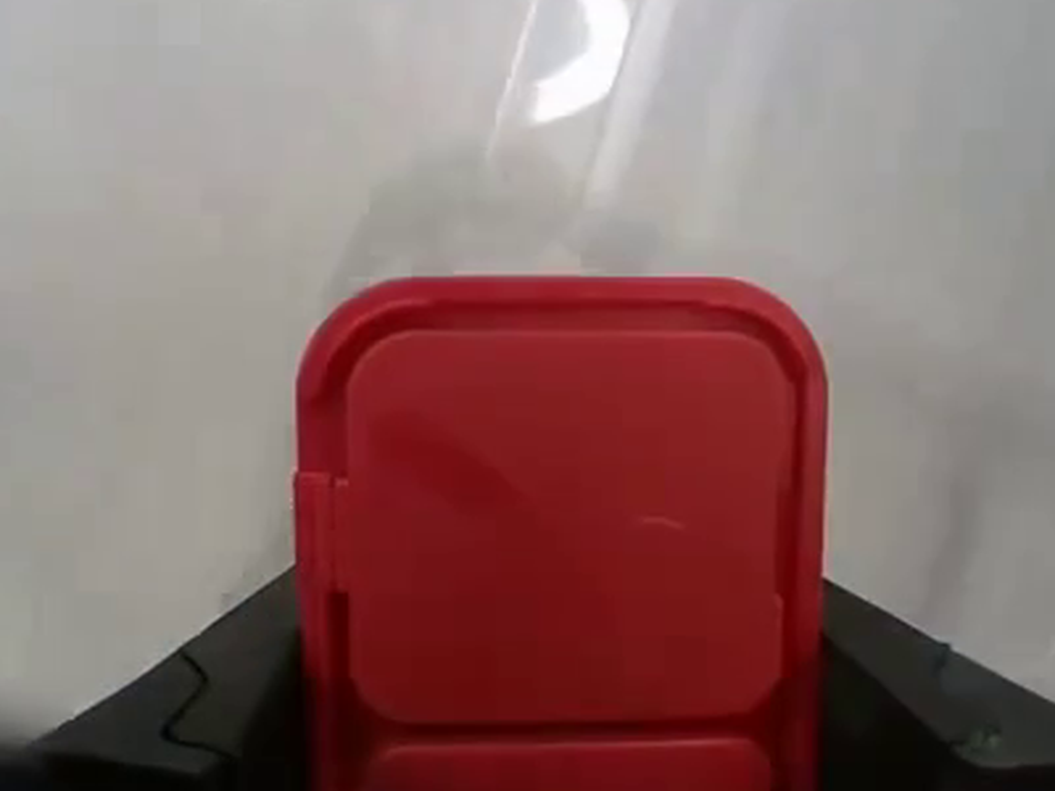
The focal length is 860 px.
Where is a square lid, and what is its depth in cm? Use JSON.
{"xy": [803, 618], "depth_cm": 7.6}
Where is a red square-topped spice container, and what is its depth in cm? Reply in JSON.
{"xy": [563, 531], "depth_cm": 7.4}
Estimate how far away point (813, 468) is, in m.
0.076
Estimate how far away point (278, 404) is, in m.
0.305
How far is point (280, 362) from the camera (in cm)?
30.3
